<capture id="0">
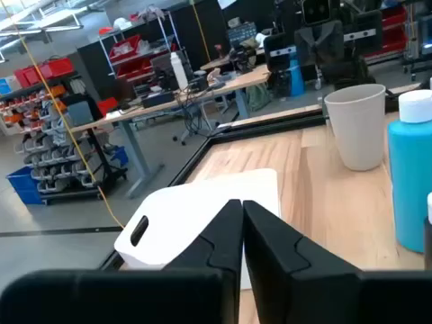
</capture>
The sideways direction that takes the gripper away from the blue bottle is left.
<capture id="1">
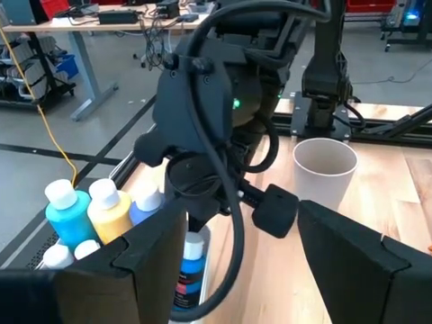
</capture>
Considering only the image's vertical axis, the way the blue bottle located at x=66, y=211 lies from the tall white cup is down.
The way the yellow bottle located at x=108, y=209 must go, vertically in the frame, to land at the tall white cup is up.
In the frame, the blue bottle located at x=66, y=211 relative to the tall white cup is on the left.
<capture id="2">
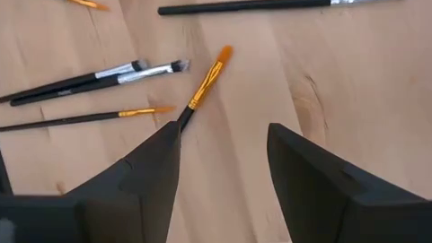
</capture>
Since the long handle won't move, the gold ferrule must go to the right in the image to meet it.
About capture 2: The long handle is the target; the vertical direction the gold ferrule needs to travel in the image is up.
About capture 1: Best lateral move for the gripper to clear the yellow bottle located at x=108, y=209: right.
